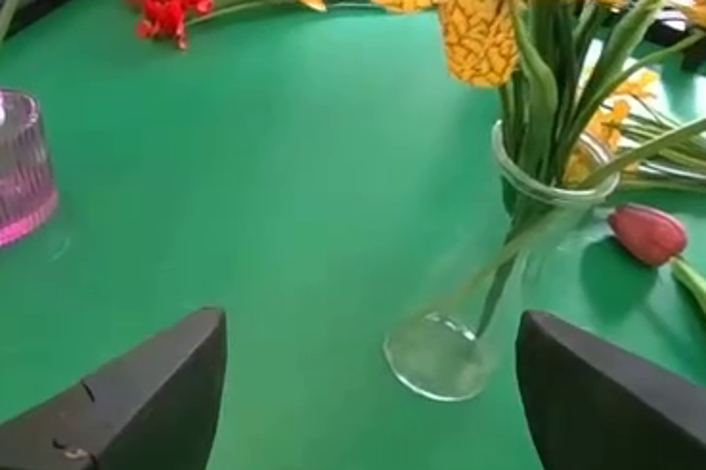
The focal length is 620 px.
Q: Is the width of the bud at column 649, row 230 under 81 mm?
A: Yes.
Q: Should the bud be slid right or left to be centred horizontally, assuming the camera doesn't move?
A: Left.
